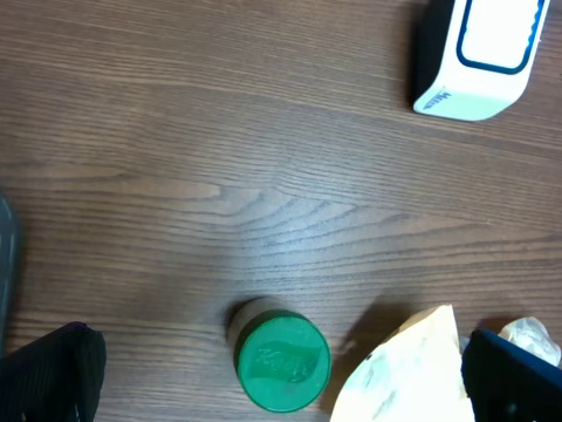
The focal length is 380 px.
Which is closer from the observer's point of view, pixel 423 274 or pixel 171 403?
pixel 171 403

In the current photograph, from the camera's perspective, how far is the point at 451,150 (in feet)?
1.292

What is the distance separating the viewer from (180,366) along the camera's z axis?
1.061 feet

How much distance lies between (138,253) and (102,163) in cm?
8.3

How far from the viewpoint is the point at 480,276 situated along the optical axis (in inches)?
15.35

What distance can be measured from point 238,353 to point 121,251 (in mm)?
138

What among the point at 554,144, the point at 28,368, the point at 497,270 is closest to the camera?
the point at 28,368

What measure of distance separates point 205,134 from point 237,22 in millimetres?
112

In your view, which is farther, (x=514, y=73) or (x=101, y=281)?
(x=514, y=73)

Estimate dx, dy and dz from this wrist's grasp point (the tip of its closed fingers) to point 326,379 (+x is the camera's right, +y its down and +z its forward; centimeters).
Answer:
(3.3, 8.4, 17.1)

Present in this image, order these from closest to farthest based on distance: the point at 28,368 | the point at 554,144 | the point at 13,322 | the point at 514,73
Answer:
the point at 28,368, the point at 13,322, the point at 514,73, the point at 554,144

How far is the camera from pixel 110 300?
316mm

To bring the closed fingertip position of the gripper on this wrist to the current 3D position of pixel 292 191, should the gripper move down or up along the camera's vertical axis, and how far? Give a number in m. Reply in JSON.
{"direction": "up", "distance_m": 0.052}

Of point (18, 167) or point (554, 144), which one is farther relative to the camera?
point (554, 144)

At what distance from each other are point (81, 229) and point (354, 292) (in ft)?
0.815

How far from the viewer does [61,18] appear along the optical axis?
0.326 meters

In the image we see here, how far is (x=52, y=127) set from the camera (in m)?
0.317

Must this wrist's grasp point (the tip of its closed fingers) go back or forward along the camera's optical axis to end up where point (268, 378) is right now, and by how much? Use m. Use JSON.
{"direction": "forward", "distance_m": 0.161}

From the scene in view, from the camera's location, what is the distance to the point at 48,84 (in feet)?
1.048

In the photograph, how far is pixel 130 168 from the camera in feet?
1.076

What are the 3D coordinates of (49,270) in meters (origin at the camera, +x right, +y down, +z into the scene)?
(-0.190, 0.048, 0.308)

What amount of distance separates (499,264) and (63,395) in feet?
1.367

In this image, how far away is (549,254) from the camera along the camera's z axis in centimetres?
40.9

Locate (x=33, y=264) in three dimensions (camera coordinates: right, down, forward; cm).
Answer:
(-20.2, 4.3, 30.6)

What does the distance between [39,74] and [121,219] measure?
0.141 metres

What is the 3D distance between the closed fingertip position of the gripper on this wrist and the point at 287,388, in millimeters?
185

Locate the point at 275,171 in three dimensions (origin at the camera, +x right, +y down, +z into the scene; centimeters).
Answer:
(-0.5, -3.6, 35.4)
